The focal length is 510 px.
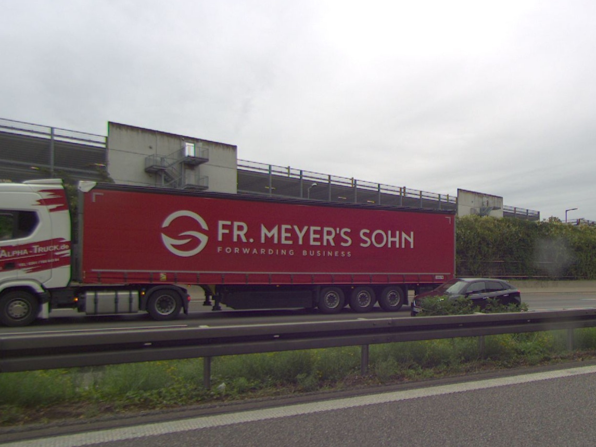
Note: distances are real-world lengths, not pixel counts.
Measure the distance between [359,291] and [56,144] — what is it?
1675 inches

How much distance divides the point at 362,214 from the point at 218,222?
17.5 feet

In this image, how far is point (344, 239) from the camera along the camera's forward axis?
62.2 feet

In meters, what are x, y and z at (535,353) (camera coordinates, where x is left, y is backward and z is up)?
(-3.65, -7.37, -1.92)

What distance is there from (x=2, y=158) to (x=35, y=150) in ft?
20.6

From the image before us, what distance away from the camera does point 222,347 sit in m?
5.53

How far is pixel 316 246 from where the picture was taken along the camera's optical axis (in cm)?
1853

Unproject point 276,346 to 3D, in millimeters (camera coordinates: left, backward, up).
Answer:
(234, -5789, -1332)

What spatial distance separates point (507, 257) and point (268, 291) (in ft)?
71.1

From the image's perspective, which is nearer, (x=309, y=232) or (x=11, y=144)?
(x=309, y=232)

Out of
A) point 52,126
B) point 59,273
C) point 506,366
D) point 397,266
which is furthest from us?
point 52,126

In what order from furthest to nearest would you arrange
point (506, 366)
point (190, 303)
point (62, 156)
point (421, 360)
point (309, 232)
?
point (62, 156)
point (309, 232)
point (190, 303)
point (421, 360)
point (506, 366)

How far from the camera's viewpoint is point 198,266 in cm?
1704

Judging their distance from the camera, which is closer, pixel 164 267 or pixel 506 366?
pixel 506 366

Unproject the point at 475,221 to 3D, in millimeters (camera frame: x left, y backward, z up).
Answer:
(-7611, -21243, 114)

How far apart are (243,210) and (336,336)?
12.0 metres

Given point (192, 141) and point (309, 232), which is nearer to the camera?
point (309, 232)

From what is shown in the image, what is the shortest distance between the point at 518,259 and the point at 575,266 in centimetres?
565

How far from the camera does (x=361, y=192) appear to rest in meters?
76.8

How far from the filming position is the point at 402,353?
23.4 ft

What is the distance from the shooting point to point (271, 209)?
59.1 feet

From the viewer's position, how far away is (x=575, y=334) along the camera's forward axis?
8.27 meters

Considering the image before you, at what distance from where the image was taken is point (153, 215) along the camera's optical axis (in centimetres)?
1663
